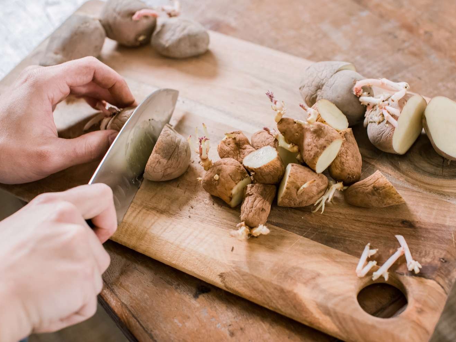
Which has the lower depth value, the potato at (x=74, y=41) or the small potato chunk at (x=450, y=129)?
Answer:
The small potato chunk
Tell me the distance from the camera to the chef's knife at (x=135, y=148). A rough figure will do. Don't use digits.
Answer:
Fifty-three centimetres
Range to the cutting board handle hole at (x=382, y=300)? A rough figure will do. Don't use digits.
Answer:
Forty-seven centimetres
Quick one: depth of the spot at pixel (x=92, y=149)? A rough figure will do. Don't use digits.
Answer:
Fifty-three centimetres
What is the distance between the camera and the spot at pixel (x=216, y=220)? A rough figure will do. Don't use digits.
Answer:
Fifty-one centimetres
